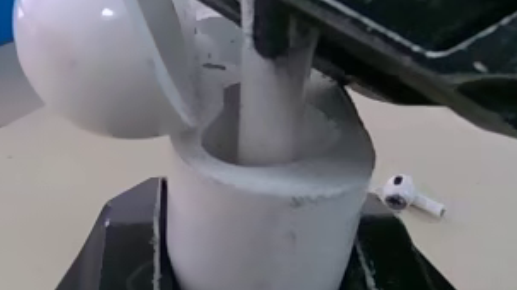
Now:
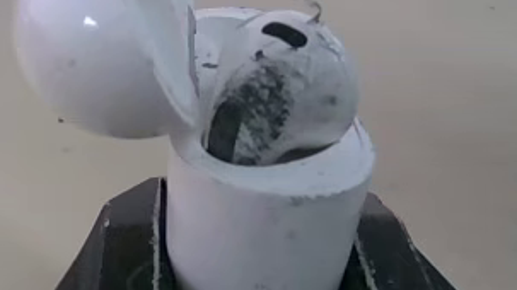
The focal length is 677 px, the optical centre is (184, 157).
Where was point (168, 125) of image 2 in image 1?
on the gripper
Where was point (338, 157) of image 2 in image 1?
moved
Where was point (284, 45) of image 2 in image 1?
moved
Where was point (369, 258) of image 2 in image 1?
on the gripper
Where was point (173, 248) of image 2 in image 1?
on the gripper
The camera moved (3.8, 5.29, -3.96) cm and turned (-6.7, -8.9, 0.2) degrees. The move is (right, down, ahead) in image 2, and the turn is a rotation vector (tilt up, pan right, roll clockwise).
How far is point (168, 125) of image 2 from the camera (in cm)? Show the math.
Same point in image 1: it moves with the camera, so can't triangulate
Depth: about 6.3 cm
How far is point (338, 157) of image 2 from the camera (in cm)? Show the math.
Same point in image 1: it moved, so can't triangulate
Depth: about 6.5 cm
